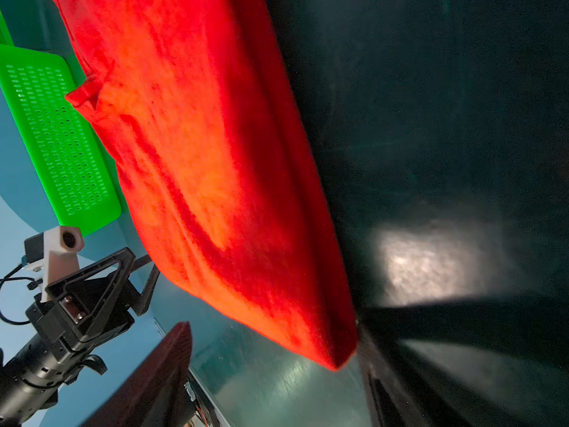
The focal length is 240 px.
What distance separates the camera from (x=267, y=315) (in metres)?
0.104

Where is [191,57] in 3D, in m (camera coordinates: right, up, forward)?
(-0.032, 0.050, 0.079)

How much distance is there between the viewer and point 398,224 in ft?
0.237

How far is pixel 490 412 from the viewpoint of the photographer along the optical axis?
0.073m

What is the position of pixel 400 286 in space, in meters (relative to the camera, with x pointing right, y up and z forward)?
(0.036, -0.021, 0.079)

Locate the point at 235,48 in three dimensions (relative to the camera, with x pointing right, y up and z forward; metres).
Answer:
(-0.015, 0.047, 0.070)

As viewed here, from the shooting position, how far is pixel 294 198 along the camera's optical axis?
82mm

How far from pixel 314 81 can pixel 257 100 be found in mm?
18

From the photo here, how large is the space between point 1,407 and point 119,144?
0.285 meters

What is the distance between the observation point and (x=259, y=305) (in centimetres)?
10.7

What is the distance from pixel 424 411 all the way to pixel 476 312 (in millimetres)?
27

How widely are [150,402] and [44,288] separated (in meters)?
0.255

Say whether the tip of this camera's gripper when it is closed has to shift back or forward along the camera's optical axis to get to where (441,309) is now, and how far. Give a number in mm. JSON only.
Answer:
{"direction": "back", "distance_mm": 24}

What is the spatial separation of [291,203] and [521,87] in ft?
0.190

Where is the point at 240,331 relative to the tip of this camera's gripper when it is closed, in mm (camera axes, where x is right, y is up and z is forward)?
(-27, -39, 92)

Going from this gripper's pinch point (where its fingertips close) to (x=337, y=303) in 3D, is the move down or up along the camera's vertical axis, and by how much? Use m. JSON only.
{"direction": "up", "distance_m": 0.018}

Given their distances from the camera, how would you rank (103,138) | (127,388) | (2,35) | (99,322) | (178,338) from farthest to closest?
(2,35) > (99,322) > (103,138) > (178,338) > (127,388)

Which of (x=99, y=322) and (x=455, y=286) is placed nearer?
(x=455, y=286)

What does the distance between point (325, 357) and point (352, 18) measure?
95 millimetres

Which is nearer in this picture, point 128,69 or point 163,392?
point 163,392

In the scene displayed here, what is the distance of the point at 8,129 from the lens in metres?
0.504

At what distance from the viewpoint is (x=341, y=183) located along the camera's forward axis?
0.263 feet

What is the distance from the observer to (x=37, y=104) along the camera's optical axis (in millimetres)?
368

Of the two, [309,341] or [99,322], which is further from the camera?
[99,322]

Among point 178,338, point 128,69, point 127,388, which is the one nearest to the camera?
point 127,388

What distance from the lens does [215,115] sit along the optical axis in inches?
3.19

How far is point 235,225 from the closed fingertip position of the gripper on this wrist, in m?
0.045
